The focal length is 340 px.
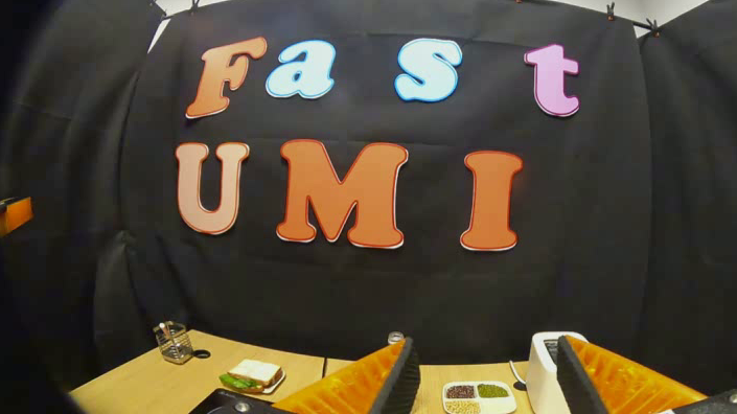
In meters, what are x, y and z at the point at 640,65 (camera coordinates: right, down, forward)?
(0.901, -0.585, 0.784)

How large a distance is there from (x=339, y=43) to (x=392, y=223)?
630 millimetres

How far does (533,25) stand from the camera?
88.3 cm

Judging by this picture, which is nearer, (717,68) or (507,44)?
(717,68)

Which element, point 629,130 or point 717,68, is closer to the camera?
point 717,68

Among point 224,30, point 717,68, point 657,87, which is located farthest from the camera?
point 224,30

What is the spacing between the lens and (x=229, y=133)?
3.097 feet

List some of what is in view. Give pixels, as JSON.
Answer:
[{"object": "white toaster", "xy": [549, 376]}]

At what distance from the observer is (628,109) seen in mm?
796

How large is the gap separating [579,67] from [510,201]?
58.8 cm

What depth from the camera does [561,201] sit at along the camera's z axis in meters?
0.867

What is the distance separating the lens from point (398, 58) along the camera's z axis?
2.916 feet

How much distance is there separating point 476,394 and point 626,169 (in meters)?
0.855

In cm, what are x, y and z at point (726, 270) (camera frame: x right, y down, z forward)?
(84.9, 20.3, 45.5)

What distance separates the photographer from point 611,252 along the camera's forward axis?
0.797 metres

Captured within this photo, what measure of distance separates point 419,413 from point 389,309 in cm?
37.5

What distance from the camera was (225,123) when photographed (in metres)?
0.947

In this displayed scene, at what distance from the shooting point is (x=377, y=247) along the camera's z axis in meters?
0.908
